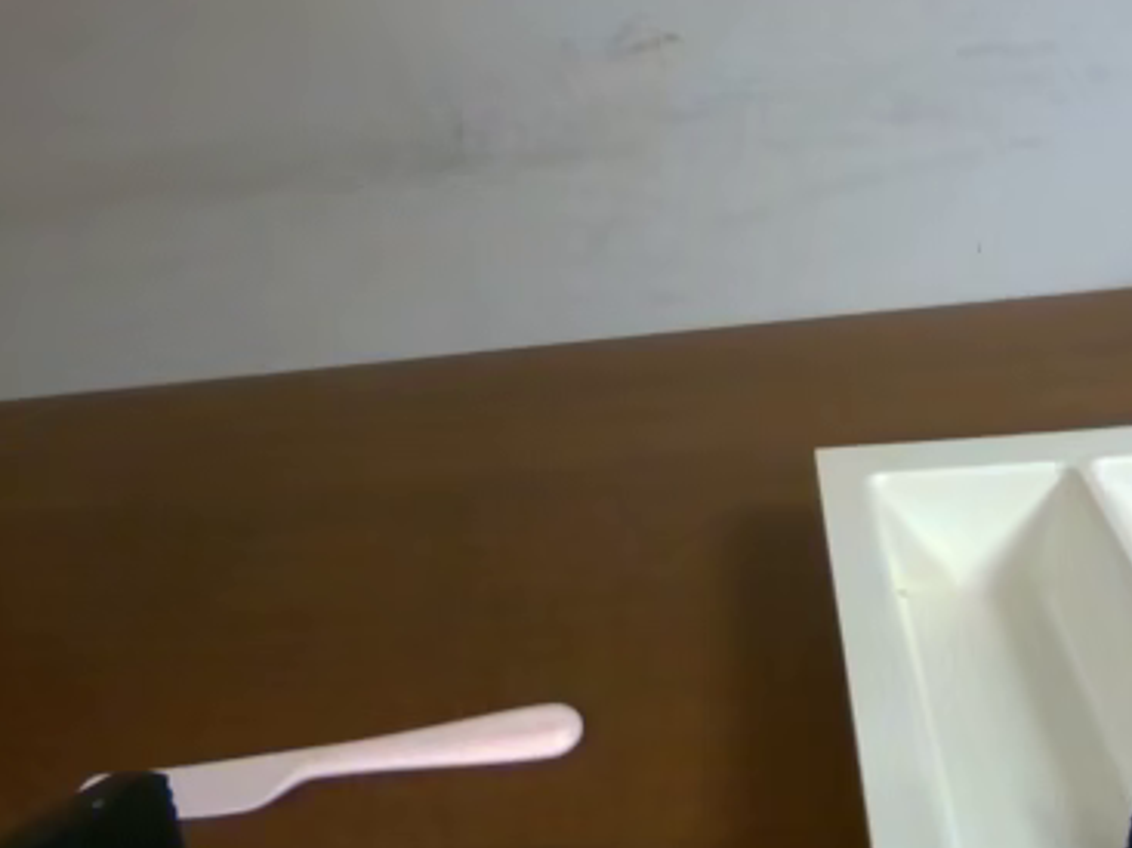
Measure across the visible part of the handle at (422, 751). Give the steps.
Real span ~ 9.4 cm
Opposite edges: (299, 772), (582, 725)
Span in pixels = sqrt((582 - 299)**2 + (772 - 725)**2) = 287 px
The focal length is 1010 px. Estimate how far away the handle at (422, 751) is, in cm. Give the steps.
Depth = focal length * real span / span in pixels = 1010 * 9.4 / 287 = 33.1 cm
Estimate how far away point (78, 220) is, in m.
0.581
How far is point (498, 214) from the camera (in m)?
0.574
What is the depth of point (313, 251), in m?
0.587
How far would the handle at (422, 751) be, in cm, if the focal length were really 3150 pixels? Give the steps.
Depth = focal length * real span / span in pixels = 3150 * 9.4 / 287 = 103.2 cm
